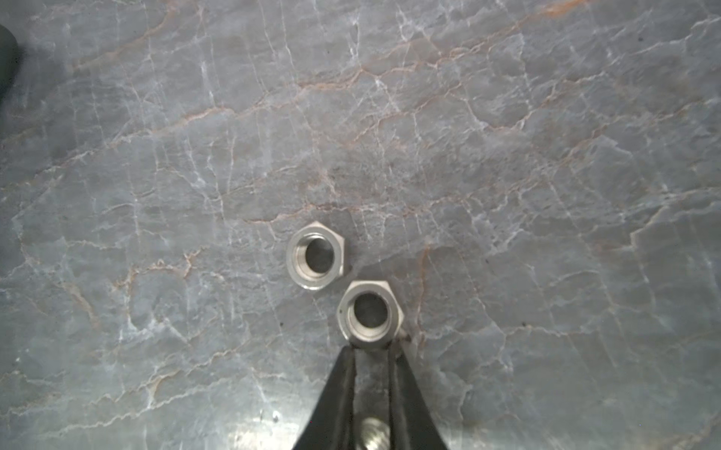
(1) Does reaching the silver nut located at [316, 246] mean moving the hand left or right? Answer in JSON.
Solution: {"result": "left"}
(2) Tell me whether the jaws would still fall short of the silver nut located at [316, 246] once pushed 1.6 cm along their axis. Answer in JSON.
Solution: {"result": true}
